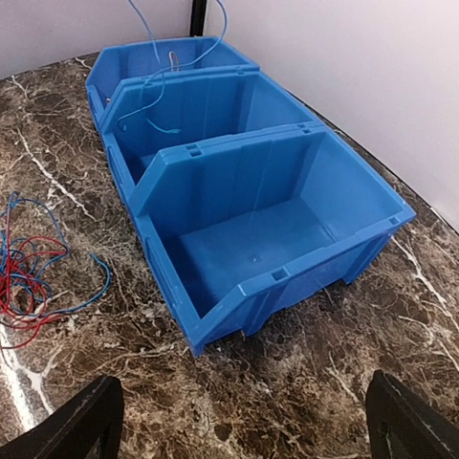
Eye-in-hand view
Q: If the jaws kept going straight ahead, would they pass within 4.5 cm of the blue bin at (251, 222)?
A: No.
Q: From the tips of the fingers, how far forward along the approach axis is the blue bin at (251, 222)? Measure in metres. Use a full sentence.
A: Looking down the gripper's axis, the fingertips are behind the blue bin at (251, 222) by 0.30 m.
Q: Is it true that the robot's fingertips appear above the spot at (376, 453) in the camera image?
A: Yes.
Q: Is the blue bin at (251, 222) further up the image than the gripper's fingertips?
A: Yes.
